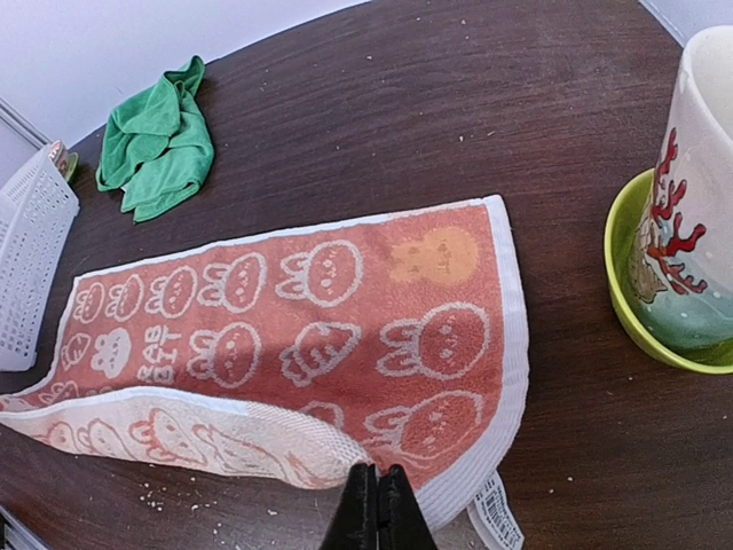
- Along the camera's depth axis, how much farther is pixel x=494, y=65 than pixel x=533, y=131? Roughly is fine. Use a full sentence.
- Taking pixel x=533, y=131 as the reference, pixel x=494, y=65 is farther away by 0.05 metres.
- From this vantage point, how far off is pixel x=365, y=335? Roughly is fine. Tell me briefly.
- The distance between the lens and pixel x=365, y=335 is 0.23 metres.
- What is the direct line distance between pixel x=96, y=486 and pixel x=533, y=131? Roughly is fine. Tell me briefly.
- Pixel x=96, y=486 and pixel x=533, y=131 are 0.49 metres apart.
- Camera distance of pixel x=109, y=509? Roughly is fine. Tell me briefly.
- Judging by eye, pixel x=109, y=509 is 0.24 metres from the camera.
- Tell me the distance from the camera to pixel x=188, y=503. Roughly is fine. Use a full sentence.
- The estimated depth of pixel x=188, y=503 from the camera is 0.23 metres.
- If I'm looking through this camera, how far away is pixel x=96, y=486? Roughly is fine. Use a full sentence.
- In this image, the depth of pixel x=96, y=486 is roughly 0.26 metres.
